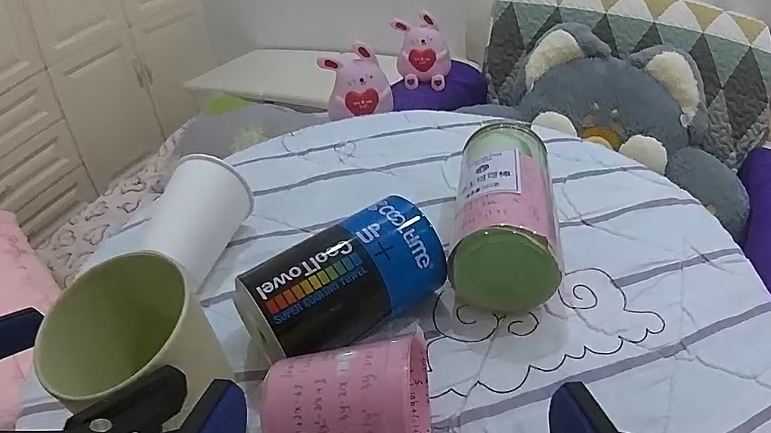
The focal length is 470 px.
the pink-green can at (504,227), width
58 millimeters
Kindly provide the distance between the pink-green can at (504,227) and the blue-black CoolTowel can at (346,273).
84 millimeters
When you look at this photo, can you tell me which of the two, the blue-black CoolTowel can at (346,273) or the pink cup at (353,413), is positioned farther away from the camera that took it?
The blue-black CoolTowel can
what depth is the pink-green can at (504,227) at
237 millimeters
